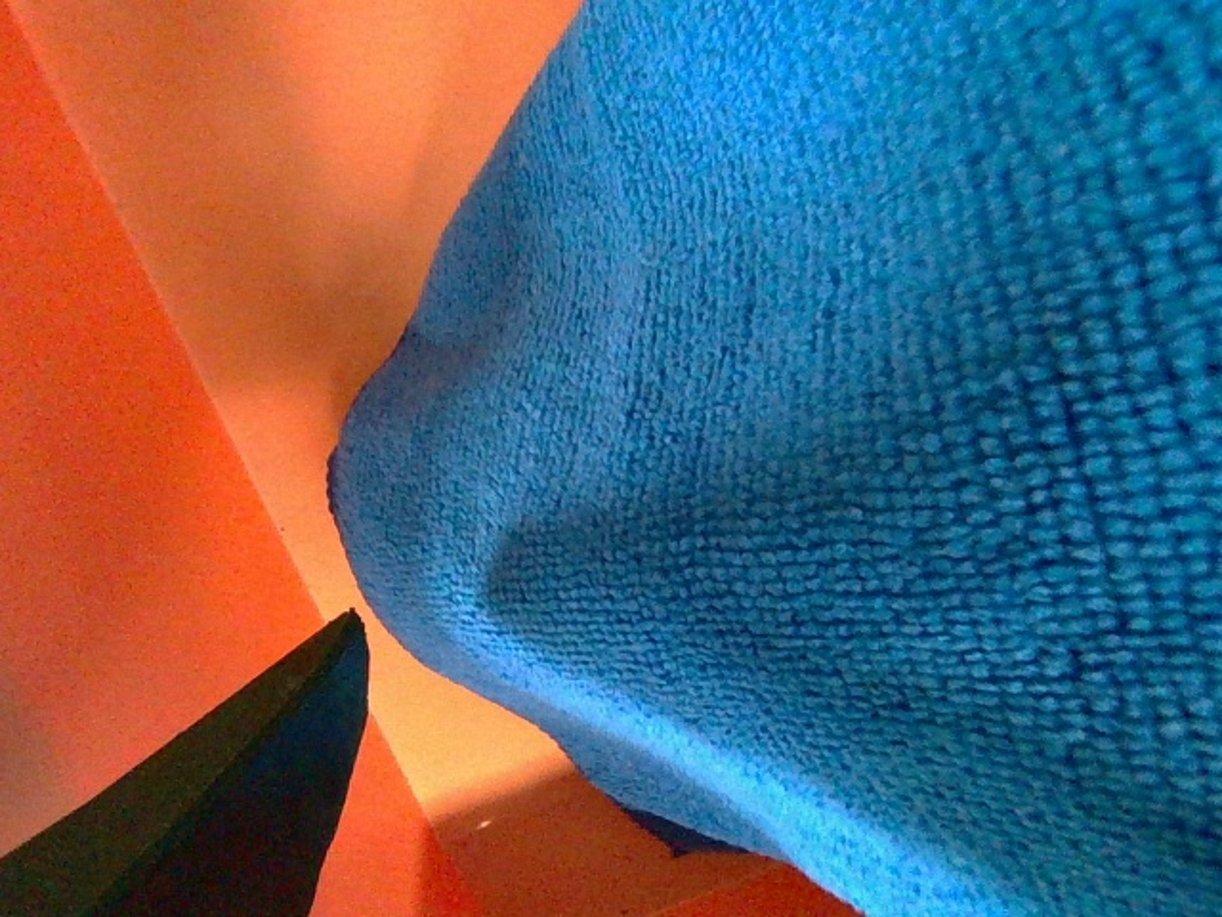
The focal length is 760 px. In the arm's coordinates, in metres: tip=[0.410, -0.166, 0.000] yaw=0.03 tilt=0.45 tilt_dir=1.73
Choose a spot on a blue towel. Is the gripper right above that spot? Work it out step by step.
Blue towel: at (839, 381)
Spot straight below the gripper: (670, 638)
Error right in the image ≈ 0.014 m
Error up in the image ≈ 0.033 m
Image right, in the arm's axes = (cos(yaw), sin(yaw)) = (cos(0.03), sin(0.03)) = (1.000, 0.030)
Image up, in the arm's axes = (-sin(yaw), cos(yaw)) = (-0.030, 1.000)
Move = error right * image right + error up * image up = 0.014 * (1.000, 0.030) + 0.033 * (-0.030, 1.000) = (0.013, 0.033) m
Target = tip + move = (0.410, -0.166) + (0.013, 0.033) = (0.423, -0.133) m
Distance to move = sqrt(0.013^2 + 0.033^2) = 0.035 m
Lined up (within 0.02 m)? 0.035 >= 0.02, so no
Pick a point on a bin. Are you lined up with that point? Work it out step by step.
Bin: at (210, 251)
Spot straight below the gripper: (670, 638)
Error right in the image ≈ -0.116 m
Error up in the image ≈ 0.069 m
Image right, in the arm's axes = (cos(yaw), sin(yaw)) = (cos(0.03), sin(0.03)) = (1.000, 0.030)
Image up, in the arm's axes = (-sin(yaw), cos(yaw)) = (-0.030, 1.000)
Move = error right * image right + error up * image up = -0.116 * (1.000, 0.030) + 0.069 * (-0.030, 1.000) = (-0.118, 0.066) m
Target = tip + move = (0.410, -0.166) + (-0.118, 0.066) = (0.292, -0.100) m
Distance to move = sqrt((-0.118)^2 + 0.066^2) = 0.135 m
Lined up (within 0.02 m)? 0.135 >= 0.02, so no
